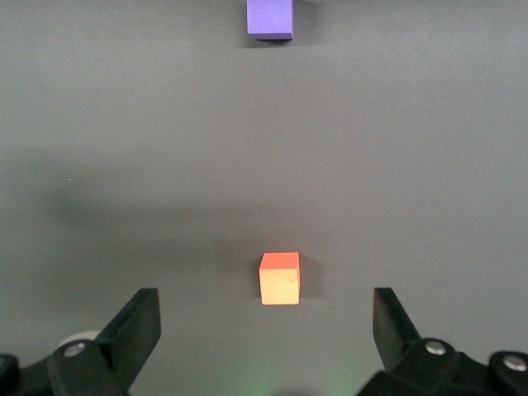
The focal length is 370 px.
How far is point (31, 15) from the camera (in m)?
0.587
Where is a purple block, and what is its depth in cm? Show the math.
Pixel: (269, 3)
Edge pixels: (247, 13), (292, 13)
Size in pixels = 292 - 247 = 45 px
Actual size ≈ 6.3 cm
Depth = focal length · actual size / size in pixels = 370 · 6.3 / 45 = 51.8 cm
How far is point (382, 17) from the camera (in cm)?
54.8
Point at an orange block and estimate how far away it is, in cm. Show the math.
Pixel: (279, 267)
Edge pixels: (279, 253), (279, 304)
Size in pixels = 304 - 253 = 51 px
Actual size ≈ 8.2 cm
Depth = focal length · actual size / size in pixels = 370 · 8.2 / 51 = 59.5 cm
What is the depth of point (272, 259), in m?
0.611
